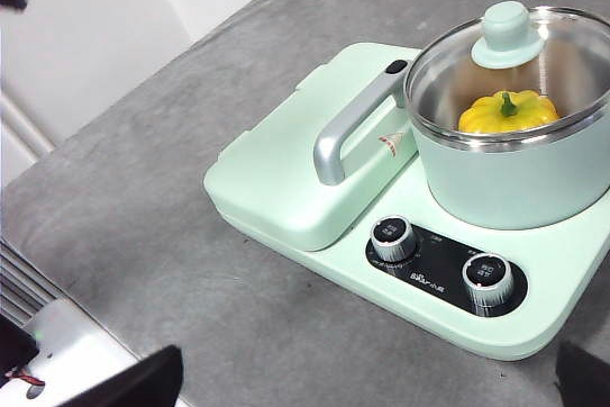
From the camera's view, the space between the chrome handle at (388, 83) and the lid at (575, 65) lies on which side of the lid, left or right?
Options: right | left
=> left
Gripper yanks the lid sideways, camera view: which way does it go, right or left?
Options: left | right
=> left
